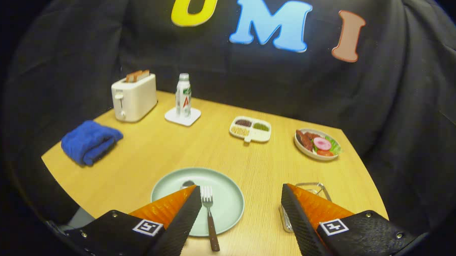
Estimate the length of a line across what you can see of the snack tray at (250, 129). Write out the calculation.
True span ≈ 16.3 cm
Opposite edges: (230, 125), (270, 135)
Span in pixels = √((270 − 230)² + (135 − 125)²) = 41 px
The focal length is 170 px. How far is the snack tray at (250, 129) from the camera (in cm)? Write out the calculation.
Distance from the camera = focal length × true span ÷ span in pixels = 170 × 16.3 ÷ 41 = 67.6 cm
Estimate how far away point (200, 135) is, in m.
0.579
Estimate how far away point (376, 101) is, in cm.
66.0
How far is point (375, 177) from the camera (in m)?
0.624
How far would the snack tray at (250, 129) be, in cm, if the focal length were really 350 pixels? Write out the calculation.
Distance from the camera = focal length × true span ÷ span in pixels = 350 × 16.3 ÷ 41 = 139.1 cm
